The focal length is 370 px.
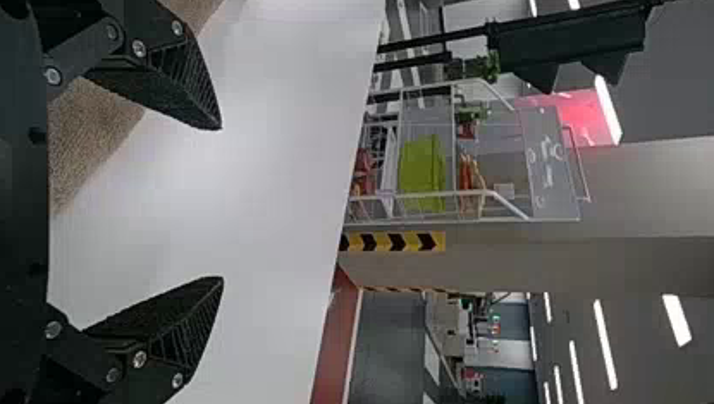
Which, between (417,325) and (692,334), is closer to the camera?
(692,334)

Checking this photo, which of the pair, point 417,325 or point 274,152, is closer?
point 274,152

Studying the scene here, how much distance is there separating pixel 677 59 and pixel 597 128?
222.9cm

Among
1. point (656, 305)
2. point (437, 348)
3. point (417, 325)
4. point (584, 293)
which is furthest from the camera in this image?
point (437, 348)

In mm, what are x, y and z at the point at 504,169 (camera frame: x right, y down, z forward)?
(984, -218, 2465)

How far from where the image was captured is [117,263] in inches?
9.60

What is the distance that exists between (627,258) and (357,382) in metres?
2.250

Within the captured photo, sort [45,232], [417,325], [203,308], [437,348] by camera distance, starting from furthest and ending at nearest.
[437,348], [417,325], [203,308], [45,232]

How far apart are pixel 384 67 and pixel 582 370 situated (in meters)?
7.038

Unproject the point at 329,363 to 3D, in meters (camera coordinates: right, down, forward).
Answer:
(-0.200, 1.176, 2.714)

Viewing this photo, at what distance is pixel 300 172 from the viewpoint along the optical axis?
494 millimetres

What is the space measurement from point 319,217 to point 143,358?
1.338 ft

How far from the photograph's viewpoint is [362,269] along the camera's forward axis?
2806 millimetres

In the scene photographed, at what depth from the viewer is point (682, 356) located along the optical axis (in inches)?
133.42

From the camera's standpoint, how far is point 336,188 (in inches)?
24.05

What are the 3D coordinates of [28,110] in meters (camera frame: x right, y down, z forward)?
(-0.087, -0.024, 0.099)

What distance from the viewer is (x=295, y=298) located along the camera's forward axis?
46.4cm

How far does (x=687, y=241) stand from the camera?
1.933 m

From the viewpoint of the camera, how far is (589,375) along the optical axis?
636.8 centimetres

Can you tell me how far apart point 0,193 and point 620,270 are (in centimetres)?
280.8

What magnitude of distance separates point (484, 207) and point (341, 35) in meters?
1.732

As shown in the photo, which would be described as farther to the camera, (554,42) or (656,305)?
(656,305)

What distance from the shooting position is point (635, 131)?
4.969 metres
